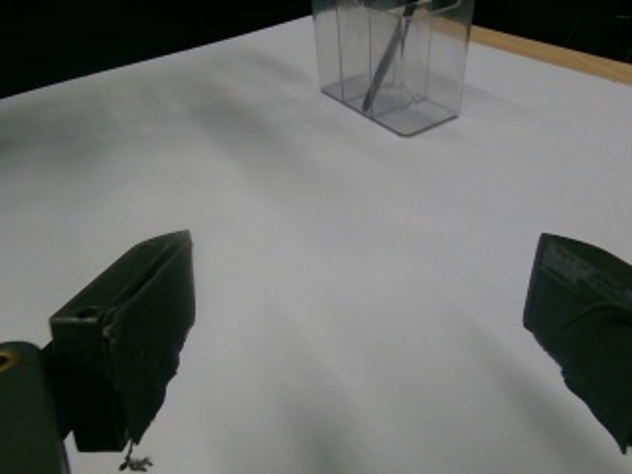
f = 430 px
Q1. Could you estimate how far pixel column 316, row 145 is from the camera? No need to be exact. Use a full sentence.
A1. The distance from the camera to pixel column 316, row 145 is 33cm.

Q2. Please tell me the depth of pixel column 484, row 204 as seen from the camera. No need to be exact. Use a full sentence.
A2. The distance from the camera to pixel column 484, row 204 comes out to 26cm.

Q3. Along the viewing direction, how far away is the holder at column 394, row 60? No need to be exact. Use a full sentence.
A3. From where the picture was taken, the holder at column 394, row 60 is about 30cm away.

Q4. What distance separates pixel column 137, row 137 from the camera? No need to be exact. Use a full sentence.
A4. The camera is separated from pixel column 137, row 137 by 37cm.

Q5. Give the depth of pixel column 131, row 279 relative to the camera. No need to be exact. Use a full sentence.
A5. In camera coordinates, pixel column 131, row 279 has a depth of 7cm.

Q6. which is deeper pixel column 457, row 186 or pixel column 64, row 350
Use a full sentence.
A6. Of pixel column 457, row 186 and pixel column 64, row 350, the camera is farther from pixel column 457, row 186.

Q7. Work out how far pixel column 382, row 153 is from the camera's viewpoint. No need to be exact. Use a full sentence.
A7. In camera coordinates, pixel column 382, row 153 has a depth of 31cm.

